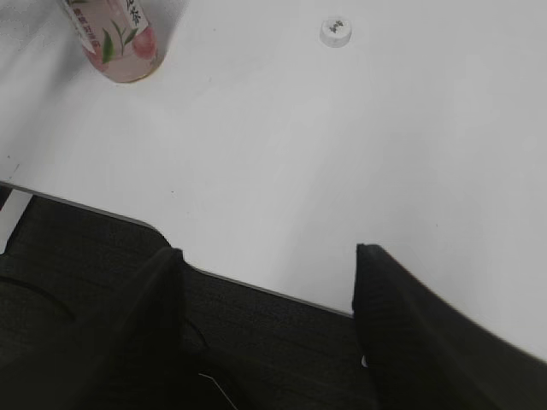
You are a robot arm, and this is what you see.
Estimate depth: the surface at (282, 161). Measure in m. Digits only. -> 0.359
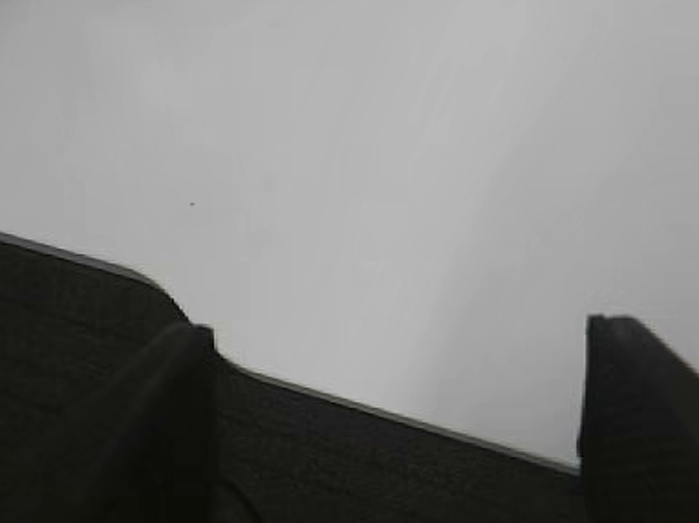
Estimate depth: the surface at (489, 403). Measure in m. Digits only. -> 0.325
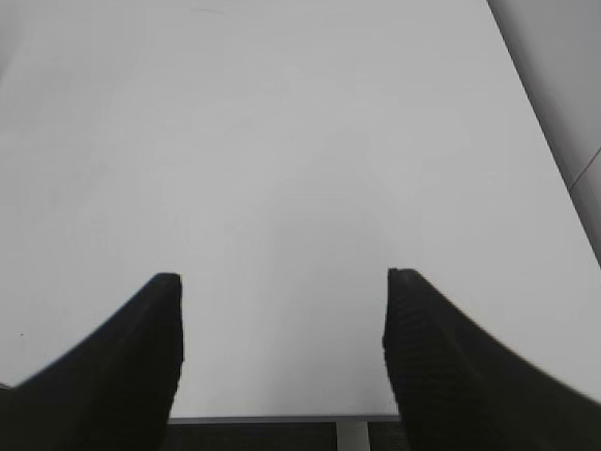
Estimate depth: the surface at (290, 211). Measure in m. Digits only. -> 0.413
